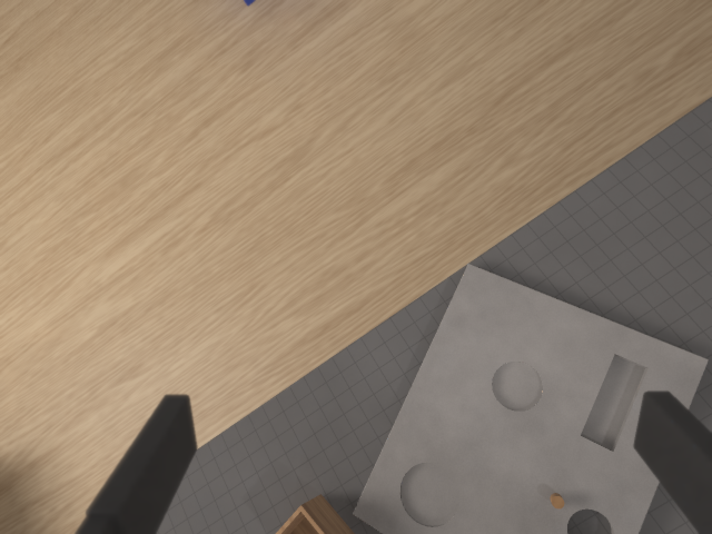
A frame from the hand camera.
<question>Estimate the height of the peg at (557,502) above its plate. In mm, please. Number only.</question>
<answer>10</answer>
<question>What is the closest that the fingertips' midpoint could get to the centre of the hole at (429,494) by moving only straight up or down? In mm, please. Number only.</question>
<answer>74</answer>
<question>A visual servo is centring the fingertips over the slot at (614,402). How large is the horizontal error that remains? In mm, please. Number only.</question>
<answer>92</answer>
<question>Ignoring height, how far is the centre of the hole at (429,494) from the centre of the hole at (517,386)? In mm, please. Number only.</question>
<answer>100</answer>
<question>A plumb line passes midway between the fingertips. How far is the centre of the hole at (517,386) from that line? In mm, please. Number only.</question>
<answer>32</answer>
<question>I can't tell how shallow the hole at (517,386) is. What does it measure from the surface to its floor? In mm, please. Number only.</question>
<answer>3</answer>
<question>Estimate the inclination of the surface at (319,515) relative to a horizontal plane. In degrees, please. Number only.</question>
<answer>90</answer>
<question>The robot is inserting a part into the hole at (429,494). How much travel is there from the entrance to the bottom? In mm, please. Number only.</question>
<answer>3</answer>
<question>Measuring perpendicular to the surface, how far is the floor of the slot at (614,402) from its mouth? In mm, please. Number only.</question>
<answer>7</answer>
